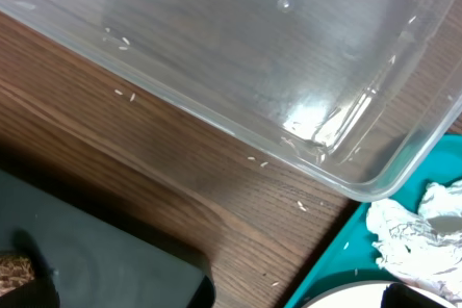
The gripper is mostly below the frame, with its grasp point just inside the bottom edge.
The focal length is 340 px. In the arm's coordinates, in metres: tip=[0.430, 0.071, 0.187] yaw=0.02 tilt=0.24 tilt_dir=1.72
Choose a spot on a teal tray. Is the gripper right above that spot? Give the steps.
Teal tray: at (461, 156)
Where the gripper would land: (227, 168)
Error right in the image ≈ 0.186 m
Error up in the image ≈ 0.014 m
Image right, in the arm's axes = (cos(yaw), sin(yaw)) = (cos(0.02), sin(0.02)) = (1.000, 0.020)
Image up, in the arm's axes = (-sin(yaw), cos(yaw)) = (-0.020, 1.000)
Move = error right × image right + error up × image up = 0.186 × (1.000, 0.020) + 0.014 × (-0.020, 1.000) = (0.186, 0.018) m
Goal = tip + move = (0.430, 0.071) + (0.186, 0.018) = (0.616, 0.089) m
Distance to move = √(0.186² + 0.018²) = 0.187 m
Lined up (within 0.02 m)? 0.187 ≥ 0.02, so no
